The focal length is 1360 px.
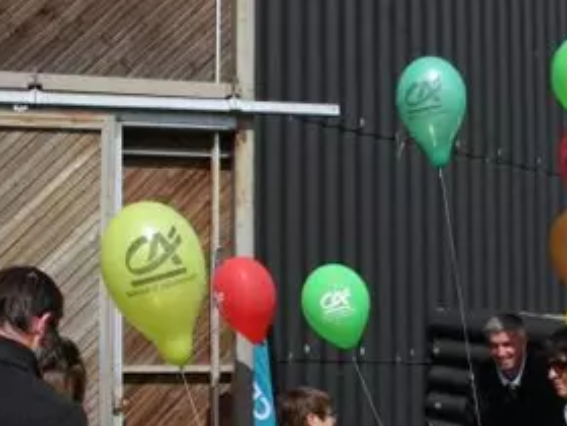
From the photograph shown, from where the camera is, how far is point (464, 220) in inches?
401

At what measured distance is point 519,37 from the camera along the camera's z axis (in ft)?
35.8

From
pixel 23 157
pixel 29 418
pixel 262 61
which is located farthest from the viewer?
pixel 262 61

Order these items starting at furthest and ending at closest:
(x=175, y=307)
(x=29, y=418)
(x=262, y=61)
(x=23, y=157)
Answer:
(x=262, y=61), (x=23, y=157), (x=175, y=307), (x=29, y=418)

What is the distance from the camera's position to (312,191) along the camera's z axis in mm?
8997

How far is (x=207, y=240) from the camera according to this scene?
7.22m

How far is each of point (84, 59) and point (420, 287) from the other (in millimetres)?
3361

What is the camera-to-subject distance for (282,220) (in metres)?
8.81

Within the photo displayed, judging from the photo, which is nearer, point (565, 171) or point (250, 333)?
point (250, 333)

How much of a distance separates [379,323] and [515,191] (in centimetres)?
212

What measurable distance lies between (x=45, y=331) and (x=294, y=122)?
5199 mm

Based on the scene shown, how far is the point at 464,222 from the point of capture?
33.4 ft

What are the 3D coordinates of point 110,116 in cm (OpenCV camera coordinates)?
(-87, -48, 706)

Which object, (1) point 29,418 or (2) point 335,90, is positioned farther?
(2) point 335,90

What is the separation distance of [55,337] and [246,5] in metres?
3.25

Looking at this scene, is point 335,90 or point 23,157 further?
point 335,90

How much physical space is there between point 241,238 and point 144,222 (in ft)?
4.67

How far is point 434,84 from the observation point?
23.9 ft

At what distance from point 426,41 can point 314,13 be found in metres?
1.16

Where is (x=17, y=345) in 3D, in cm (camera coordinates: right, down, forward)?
(-71, 36, 371)

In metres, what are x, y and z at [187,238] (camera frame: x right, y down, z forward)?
(-0.41, 0.11, 5.88)

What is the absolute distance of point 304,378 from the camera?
869 cm

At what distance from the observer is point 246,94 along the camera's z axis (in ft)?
23.8
